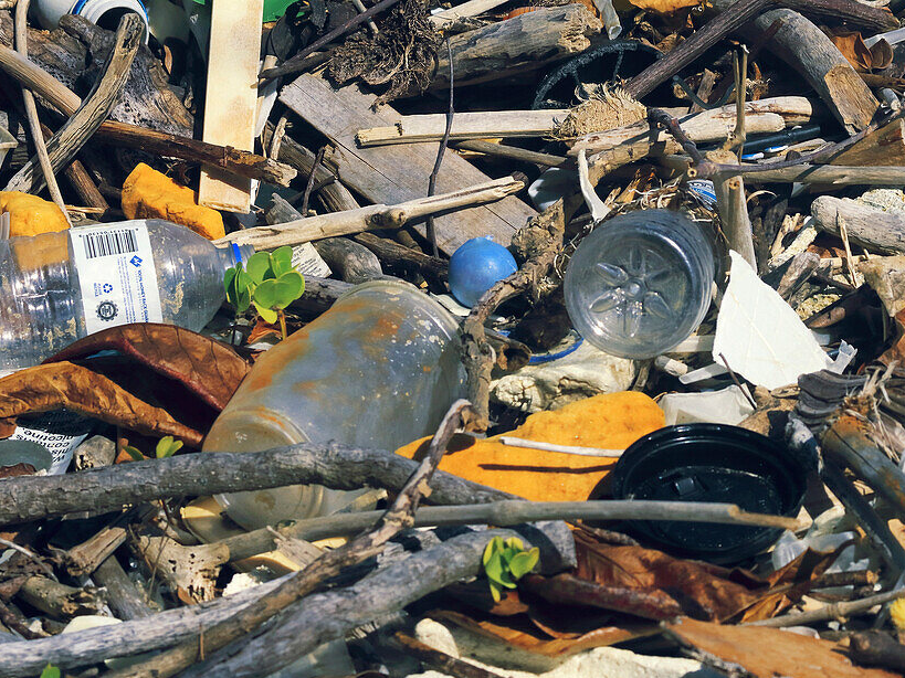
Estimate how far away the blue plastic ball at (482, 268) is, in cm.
375.0
